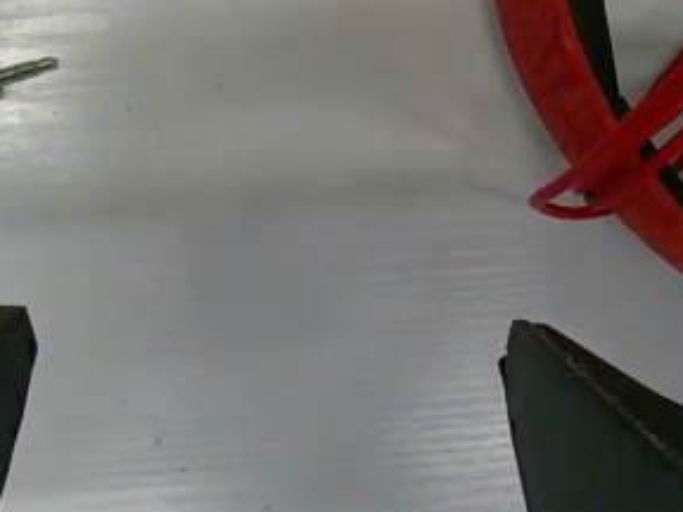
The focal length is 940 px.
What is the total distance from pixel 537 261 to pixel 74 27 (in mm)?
129

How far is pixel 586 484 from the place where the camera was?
11.0cm

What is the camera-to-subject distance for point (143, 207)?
21.9cm

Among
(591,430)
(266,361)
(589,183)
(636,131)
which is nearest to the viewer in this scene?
(591,430)

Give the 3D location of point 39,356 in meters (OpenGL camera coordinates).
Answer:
(-0.072, -0.024, -0.220)

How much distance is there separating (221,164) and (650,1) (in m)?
0.117

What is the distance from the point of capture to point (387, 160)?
0.231 m

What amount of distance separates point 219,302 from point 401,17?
8.2 cm

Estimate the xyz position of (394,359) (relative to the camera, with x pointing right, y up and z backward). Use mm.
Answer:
(13, -26, -240)

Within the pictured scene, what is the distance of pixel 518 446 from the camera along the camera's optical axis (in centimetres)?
14.4

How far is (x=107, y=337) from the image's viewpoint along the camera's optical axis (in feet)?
0.731

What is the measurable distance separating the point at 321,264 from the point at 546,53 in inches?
2.89

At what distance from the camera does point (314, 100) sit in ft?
0.734

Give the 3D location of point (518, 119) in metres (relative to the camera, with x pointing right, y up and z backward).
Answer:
(0.044, 0.034, -0.236)

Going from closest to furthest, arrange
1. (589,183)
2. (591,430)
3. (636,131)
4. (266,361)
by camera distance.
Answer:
(591,430)
(636,131)
(589,183)
(266,361)

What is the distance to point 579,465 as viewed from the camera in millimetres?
113

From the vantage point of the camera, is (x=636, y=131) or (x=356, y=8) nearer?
(x=636, y=131)

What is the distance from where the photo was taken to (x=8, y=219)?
8.37 inches

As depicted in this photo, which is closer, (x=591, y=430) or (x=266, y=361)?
(x=591, y=430)

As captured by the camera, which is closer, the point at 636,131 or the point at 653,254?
the point at 636,131

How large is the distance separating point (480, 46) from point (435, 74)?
0.53 inches

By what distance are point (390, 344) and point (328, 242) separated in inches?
1.24

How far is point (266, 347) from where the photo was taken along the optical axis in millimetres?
232
